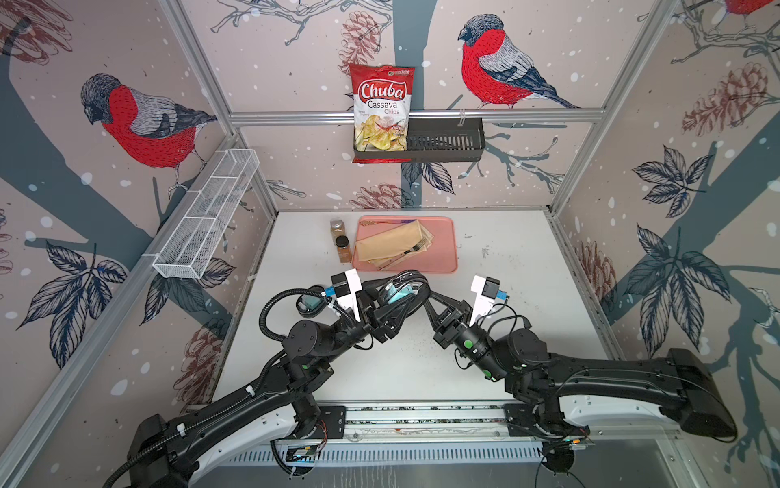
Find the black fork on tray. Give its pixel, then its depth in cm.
(419, 245), 109.6 cm
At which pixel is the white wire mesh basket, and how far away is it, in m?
(212, 207), 0.814 m
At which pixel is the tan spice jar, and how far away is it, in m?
(338, 229), 1.056 m
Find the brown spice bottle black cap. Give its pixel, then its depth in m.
(344, 249), 1.010 m
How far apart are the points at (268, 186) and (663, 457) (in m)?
1.44
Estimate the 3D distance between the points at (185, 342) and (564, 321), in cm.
108.3
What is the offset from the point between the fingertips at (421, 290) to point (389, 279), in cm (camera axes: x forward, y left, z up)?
0.8, 6.3, 2.0
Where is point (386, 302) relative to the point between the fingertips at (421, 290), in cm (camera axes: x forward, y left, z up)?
-4.3, 6.8, -1.2
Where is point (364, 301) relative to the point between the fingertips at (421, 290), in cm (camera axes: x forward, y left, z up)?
-2.2, 10.9, -1.6
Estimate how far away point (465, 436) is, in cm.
72.8
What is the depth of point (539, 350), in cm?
47.3
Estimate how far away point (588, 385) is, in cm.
49.1
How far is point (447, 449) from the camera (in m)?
0.71
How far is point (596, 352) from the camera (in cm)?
87.5
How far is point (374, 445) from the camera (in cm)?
71.9
